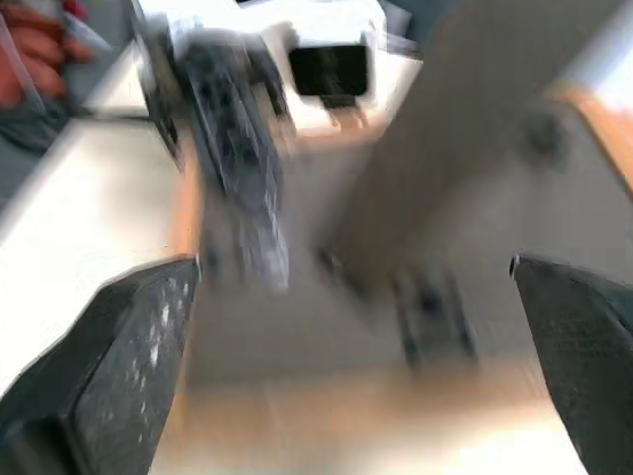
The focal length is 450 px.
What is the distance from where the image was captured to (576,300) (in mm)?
77

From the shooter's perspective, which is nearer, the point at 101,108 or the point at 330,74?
the point at 330,74

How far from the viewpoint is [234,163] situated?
0.151 metres

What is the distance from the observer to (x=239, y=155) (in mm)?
153

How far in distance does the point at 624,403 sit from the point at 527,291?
35 millimetres

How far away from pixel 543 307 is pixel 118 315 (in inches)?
3.11

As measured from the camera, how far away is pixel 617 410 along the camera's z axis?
0.218 ft

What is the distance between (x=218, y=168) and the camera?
0.498 ft

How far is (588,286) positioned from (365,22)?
176 mm

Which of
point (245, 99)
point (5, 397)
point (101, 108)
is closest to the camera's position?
point (5, 397)

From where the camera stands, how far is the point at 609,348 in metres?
0.068

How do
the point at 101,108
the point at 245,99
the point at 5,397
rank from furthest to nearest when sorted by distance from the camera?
the point at 101,108 > the point at 245,99 > the point at 5,397

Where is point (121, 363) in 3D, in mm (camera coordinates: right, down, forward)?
(-28, 18, 65)

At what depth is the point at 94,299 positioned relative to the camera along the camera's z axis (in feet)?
0.250

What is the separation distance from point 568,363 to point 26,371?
87mm

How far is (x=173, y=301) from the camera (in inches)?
3.42

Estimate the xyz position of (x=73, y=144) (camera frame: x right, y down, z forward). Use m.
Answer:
(-0.188, -0.072, 0.351)

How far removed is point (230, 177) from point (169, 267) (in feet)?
0.202

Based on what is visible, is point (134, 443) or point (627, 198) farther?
point (627, 198)

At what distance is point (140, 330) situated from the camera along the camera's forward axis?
71 millimetres

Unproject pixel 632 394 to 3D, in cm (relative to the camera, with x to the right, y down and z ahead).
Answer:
(4.5, 2.2, 6.3)

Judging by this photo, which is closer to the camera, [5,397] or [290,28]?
[5,397]

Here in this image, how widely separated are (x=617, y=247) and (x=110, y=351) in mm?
189
